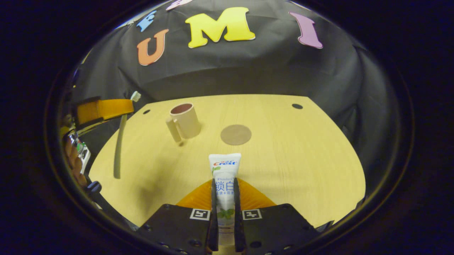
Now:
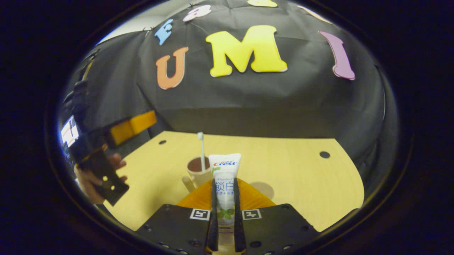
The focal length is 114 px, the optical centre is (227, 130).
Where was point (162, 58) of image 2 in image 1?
[144, 41]
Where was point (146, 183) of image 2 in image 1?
[136, 146]
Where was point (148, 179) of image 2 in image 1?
[138, 141]
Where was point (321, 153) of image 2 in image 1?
[294, 106]
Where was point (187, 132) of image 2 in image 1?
[169, 100]
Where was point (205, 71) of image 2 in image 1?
[183, 45]
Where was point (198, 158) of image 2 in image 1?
[181, 105]
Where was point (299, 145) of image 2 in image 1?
[272, 98]
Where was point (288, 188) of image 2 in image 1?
[263, 127]
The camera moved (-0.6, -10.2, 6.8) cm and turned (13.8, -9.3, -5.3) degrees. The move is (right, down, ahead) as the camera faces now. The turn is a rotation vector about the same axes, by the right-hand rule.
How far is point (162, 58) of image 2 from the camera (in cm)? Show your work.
Match in image 1: (144, 41)
Lens distortion: too large to triangulate
Estimated depth: about 51.7 cm
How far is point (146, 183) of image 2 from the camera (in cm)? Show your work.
Match in image 1: (136, 146)
Lens distortion: too large to triangulate
Estimated depth: about 28.8 cm
